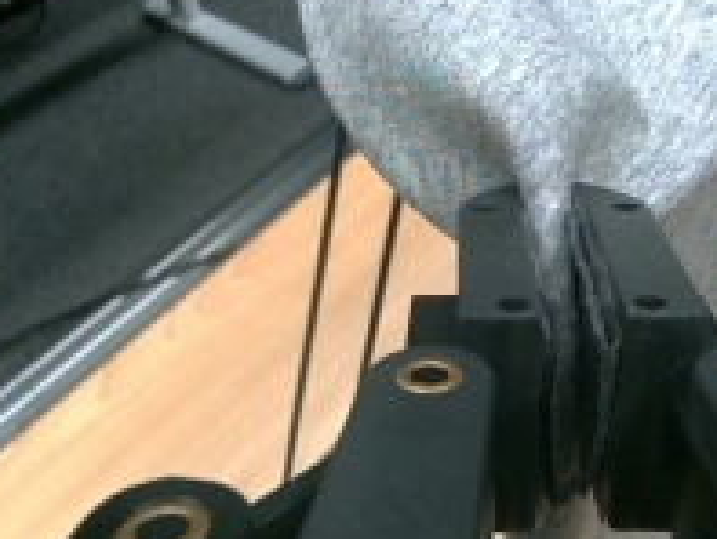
[request] From this vantage point, how far off is point <238, 27>?
Options: 4 ft | 3 ft | 6 ft
[reply] 6 ft
[request] Point <238, 27> is how far from point <60, 209>?
Options: 1 ft | 2 ft | 4 ft
[reply] 2 ft
[request] In the actual world, point <63, 49> is how far from point <675, 380>?
Options: 7 ft | 4 ft
[reply] 7 ft
[request] Work out how much farther point <147, 264> lies from the camera than point <369, 446> does.
Options: 4 ft | 7 ft
[reply] 4 ft
[request] 10 ft: is point <60, 209> farther than that from the camera?
Options: Yes | No
[reply] No
